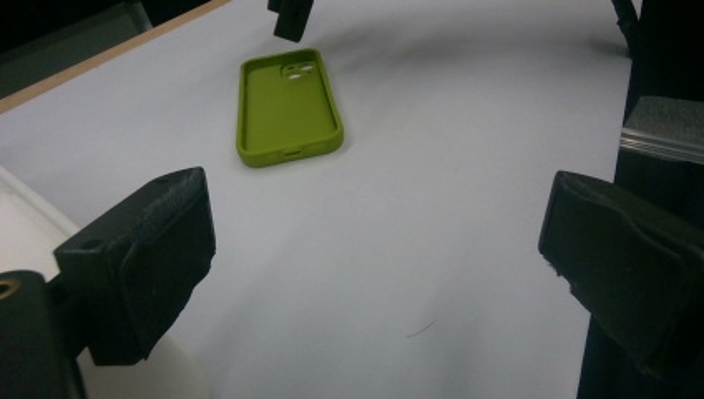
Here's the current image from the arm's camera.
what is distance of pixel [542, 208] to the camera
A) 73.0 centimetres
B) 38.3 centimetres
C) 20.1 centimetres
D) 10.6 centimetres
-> C
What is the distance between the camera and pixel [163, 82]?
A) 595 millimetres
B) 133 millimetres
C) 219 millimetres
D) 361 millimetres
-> D
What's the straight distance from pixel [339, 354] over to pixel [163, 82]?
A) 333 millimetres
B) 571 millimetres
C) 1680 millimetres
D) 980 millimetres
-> A
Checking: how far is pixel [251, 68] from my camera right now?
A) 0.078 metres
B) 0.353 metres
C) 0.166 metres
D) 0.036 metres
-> B
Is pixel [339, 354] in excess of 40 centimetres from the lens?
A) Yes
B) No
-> B
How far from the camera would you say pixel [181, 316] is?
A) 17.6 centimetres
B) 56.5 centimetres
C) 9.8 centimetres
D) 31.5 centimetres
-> A
